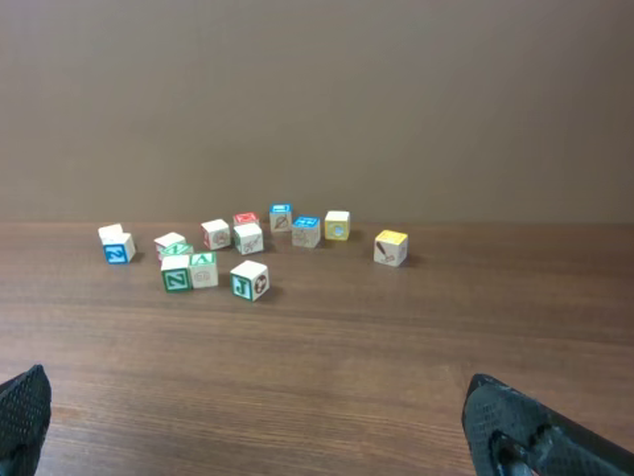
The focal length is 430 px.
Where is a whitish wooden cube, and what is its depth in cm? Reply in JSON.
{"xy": [248, 277], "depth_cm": 45.5}
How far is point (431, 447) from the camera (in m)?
0.287
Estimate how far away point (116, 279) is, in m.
0.530
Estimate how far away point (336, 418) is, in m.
0.316
